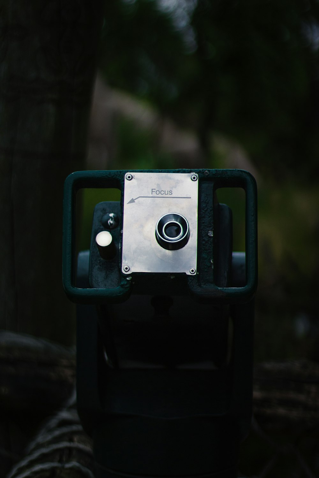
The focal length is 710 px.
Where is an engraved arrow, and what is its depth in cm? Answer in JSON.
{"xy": [160, 197], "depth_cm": 105.5}
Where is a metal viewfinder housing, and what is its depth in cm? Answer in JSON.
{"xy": [163, 231], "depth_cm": 103.6}
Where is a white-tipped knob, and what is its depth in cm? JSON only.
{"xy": [106, 244], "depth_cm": 108.1}
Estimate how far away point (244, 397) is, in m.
1.219
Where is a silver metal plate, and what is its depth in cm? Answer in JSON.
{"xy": [147, 217], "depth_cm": 104.9}
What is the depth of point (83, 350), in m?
1.254
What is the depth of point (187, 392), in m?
1.235
